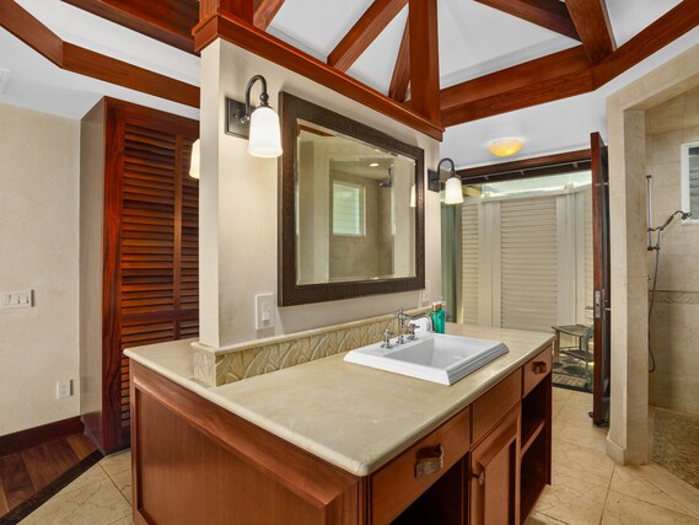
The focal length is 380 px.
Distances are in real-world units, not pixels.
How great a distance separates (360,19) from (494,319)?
385 cm

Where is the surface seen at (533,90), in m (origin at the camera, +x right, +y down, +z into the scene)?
(1.18, -1.10, 2.40)

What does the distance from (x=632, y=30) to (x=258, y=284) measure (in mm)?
2384

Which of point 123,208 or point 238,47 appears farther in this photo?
point 123,208

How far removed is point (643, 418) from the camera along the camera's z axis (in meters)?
2.29

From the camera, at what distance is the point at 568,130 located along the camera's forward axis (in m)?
2.90

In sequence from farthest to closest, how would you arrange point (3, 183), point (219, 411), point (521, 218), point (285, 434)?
1. point (521, 218)
2. point (3, 183)
3. point (219, 411)
4. point (285, 434)

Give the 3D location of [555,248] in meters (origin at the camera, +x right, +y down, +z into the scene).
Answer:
(2.43, -0.16, 4.41)

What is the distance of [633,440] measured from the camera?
2.29 metres

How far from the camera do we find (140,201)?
2430 millimetres

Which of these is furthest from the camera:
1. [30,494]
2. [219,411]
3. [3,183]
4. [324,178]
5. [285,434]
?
[3,183]

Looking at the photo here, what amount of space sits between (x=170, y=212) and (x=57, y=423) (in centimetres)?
163

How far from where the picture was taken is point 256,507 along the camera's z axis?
3.34 ft

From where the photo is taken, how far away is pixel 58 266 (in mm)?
2594

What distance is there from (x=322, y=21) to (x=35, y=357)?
9.29 ft

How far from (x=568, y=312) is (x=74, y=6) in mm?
4921

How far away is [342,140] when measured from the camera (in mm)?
1677

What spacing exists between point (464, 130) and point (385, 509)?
2.75m

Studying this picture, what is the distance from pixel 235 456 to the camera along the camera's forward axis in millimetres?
1086

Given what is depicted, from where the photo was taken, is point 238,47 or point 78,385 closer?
point 238,47

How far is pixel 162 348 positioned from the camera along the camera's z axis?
5.44ft

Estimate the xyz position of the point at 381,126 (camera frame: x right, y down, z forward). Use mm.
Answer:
(162, -685, 1896)

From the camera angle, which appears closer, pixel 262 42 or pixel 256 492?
pixel 256 492
